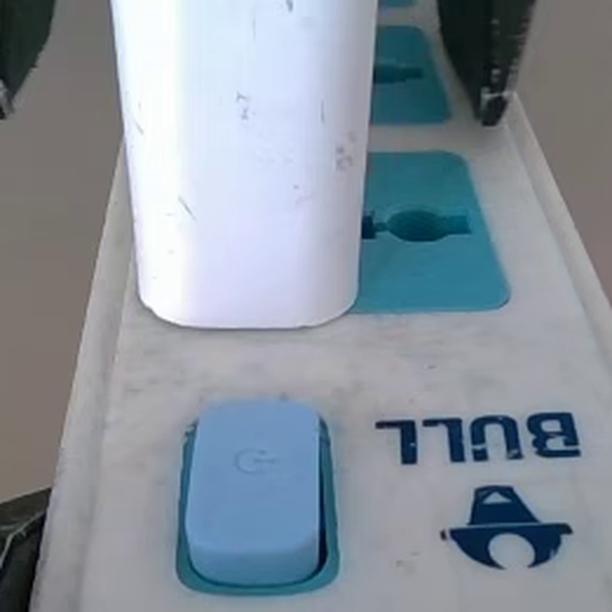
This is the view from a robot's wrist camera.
From the camera, how far is the blue switch?
Answer:
about 2.9 inches
What does the blue switch measure across?
Answer:
about 0.5 inches
